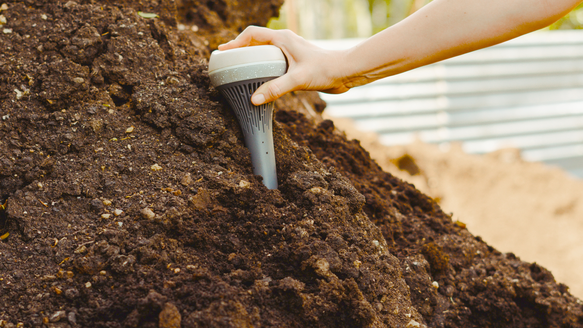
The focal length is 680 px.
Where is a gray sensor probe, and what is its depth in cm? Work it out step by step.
Position in the image: (239, 94)
Opposite edges: (240, 48), (269, 189)
Size in pixels = √((269 - 240)² + (189 - 48)²) = 144 px
True size ≈ 18.0 cm
Depth = focal length · true size / size in pixels = 680 · 18.0 / 144 = 85.0 cm
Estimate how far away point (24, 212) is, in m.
0.811
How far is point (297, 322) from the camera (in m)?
0.746
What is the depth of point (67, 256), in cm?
77.1
